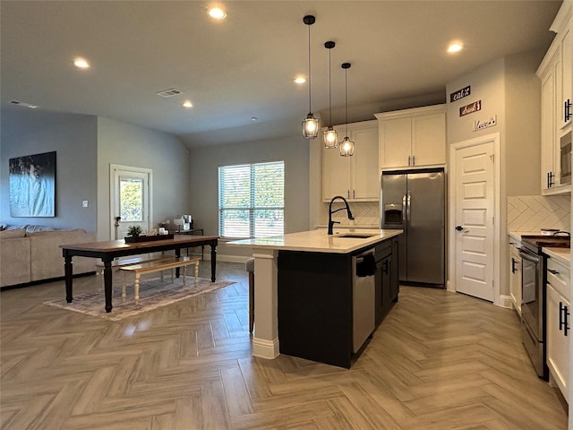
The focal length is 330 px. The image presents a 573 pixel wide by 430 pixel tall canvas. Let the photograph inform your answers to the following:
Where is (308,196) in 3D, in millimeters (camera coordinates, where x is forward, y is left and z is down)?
(6750, -452, -378)

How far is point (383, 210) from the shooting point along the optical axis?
5.24m

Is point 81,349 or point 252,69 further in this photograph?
point 252,69

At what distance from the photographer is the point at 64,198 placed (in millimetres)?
6707

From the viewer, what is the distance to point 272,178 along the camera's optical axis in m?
7.23

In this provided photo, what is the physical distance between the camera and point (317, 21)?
3105 mm

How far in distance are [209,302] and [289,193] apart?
3.41 metres

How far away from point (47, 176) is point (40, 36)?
4510mm

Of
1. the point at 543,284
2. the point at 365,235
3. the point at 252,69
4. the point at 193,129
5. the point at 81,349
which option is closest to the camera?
the point at 543,284

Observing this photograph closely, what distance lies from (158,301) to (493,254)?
4.23m

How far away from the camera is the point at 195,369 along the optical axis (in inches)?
93.9

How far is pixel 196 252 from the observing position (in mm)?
8094

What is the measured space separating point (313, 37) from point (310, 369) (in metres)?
3.14

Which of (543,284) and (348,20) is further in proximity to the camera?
(348,20)

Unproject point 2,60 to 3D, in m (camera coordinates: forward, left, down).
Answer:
(3.92, 3.40, -1.85)

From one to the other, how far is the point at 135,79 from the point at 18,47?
4.12 feet

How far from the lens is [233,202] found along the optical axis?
7762mm

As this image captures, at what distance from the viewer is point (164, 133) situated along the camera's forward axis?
25.0 ft

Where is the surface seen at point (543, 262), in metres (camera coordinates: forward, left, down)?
(2.16, -1.69, 0.32)

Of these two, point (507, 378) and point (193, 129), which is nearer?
point (507, 378)

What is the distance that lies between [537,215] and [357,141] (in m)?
2.94

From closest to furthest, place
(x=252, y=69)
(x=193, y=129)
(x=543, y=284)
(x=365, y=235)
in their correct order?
(x=543, y=284)
(x=365, y=235)
(x=252, y=69)
(x=193, y=129)

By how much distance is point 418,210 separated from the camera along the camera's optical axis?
493cm
